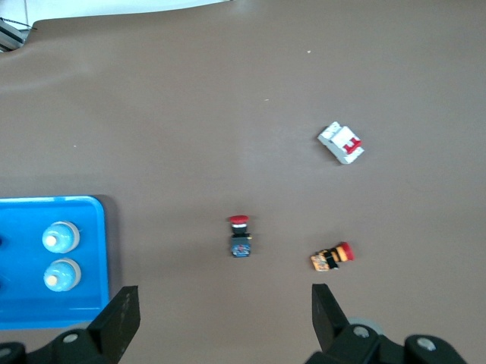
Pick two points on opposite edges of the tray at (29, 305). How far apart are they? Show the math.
Actual size ≈ 26.6 cm
Edges: (50, 196), (55, 327)
Size in pixels = sqrt((55 - 50)^2 + (327 - 196)^2) = 131 px
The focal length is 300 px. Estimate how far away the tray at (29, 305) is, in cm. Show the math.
Distance from the camera = focal length * actual size / size in pixels = 300 * 26.6 / 131 = 60.9 cm
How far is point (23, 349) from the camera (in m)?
0.100
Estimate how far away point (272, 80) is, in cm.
58.8
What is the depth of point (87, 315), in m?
0.591
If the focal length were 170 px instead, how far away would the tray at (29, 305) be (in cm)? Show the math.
Distance from the camera = focal length * actual size / size in pixels = 170 * 26.6 / 131 = 34.5 cm
